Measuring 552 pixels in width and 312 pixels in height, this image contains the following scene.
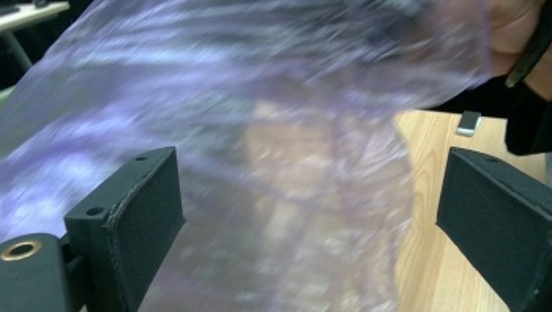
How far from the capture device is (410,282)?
295 mm

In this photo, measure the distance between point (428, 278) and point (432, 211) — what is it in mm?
81

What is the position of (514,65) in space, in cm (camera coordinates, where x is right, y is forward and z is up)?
(15.8, 22.2, 6.0)

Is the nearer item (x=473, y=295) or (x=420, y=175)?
(x=473, y=295)

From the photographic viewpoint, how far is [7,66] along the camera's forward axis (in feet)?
6.006

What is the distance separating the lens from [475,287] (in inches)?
11.08

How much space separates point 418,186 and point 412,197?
20 mm

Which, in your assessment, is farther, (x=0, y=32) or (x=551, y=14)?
(x=0, y=32)

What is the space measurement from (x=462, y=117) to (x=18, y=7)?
190.5 centimetres

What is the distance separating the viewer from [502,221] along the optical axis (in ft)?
0.243

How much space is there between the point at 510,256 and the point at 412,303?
0.240 meters

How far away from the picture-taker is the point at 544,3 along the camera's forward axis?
19.9cm

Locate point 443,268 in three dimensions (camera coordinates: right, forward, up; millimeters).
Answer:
(150, 300, -101)

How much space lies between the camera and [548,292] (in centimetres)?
6.6

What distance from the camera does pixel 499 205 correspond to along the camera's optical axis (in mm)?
75

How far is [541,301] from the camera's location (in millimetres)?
66

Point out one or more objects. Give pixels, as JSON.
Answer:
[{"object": "blurred bag", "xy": [279, 131]}]
